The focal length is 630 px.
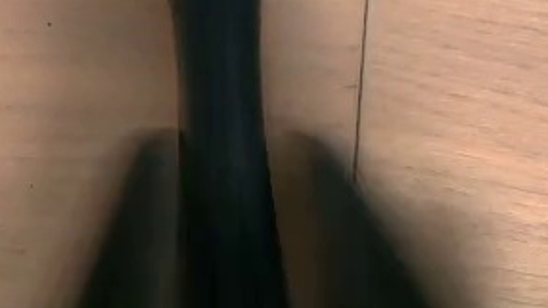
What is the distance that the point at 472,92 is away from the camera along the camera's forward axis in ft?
0.58

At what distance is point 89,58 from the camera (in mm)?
159

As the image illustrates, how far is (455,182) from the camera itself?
167mm

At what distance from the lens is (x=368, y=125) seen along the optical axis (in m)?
0.17

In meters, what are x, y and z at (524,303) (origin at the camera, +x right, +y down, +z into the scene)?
(0.058, 0.036, 0.157)

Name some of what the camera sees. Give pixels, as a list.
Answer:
- black handle (228, 117)

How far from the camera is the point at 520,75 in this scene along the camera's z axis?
0.586ft

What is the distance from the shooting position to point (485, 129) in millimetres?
174

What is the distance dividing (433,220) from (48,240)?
0.09m

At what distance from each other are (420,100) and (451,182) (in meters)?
0.02

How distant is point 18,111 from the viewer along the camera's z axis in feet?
0.50

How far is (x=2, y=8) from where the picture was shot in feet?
0.51

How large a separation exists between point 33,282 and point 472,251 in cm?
10.6

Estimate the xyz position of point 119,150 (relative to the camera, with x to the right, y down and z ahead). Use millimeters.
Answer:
(-39, -1, 152)

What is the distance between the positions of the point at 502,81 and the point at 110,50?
0.344ft
